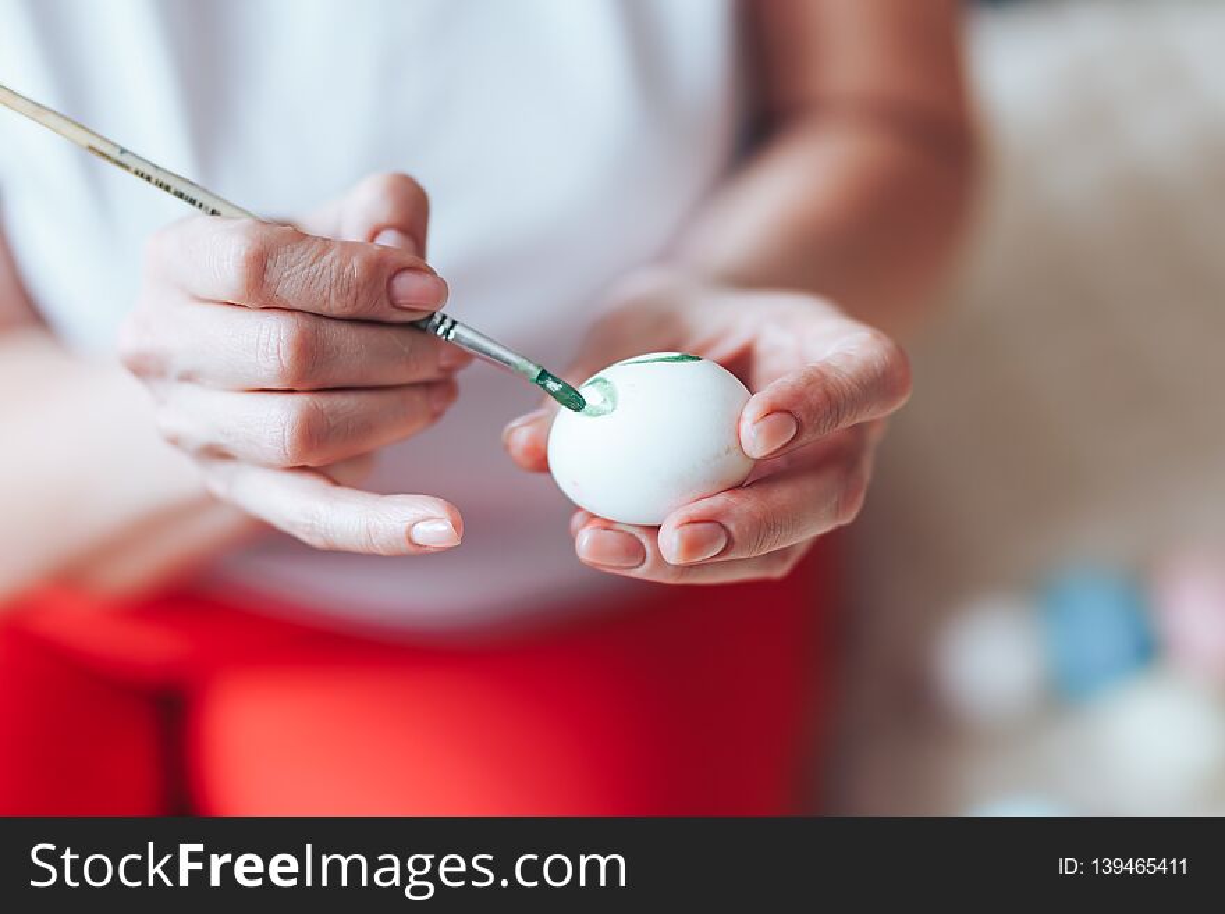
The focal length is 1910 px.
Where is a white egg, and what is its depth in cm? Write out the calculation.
Pixel: (650, 437)
Edge pixels: (554, 479), (748, 397)
Apparent span = sqrt((748 - 554)^2 + (479 - 397)^2) = 211 px
Actual span: about 5.3 cm
Depth = focal length * actual span / apparent span = 1910 * 5.3 / 211 = 48.0 cm
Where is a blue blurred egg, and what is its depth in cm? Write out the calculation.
Pixel: (1094, 629)
Edge pixels: (1092, 694), (1096, 568)
Apparent span = sqrt((1096 - 1092)^2 + (694 - 568)^2) = 126 px
Actual span: about 5.1 cm
Depth = focal length * actual span / apparent span = 1910 * 5.1 / 126 = 77.3 cm
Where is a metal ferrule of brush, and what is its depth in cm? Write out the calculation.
Pixel: (478, 344)
Edge pixels: (416, 322), (538, 373)
Apparent span = sqrt((538 - 416)^2 + (373 - 322)^2) = 132 px
Actual span: about 3.4 cm
Depth = focal length * actual span / apparent span = 1910 * 3.4 / 132 = 49.2 cm
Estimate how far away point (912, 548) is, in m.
0.830
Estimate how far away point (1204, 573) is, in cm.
77.3
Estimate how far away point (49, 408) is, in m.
0.588
